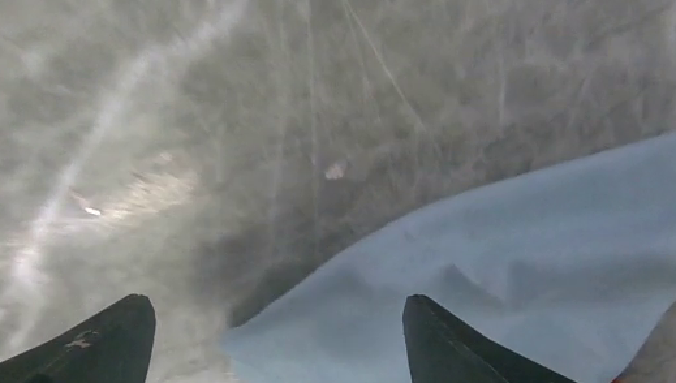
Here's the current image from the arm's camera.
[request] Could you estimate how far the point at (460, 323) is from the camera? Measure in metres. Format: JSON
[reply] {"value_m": 0.117}
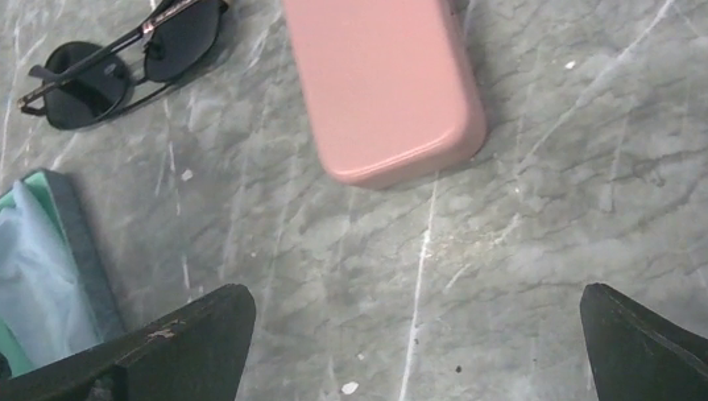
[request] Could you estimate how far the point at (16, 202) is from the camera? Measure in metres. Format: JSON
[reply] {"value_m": 0.350}
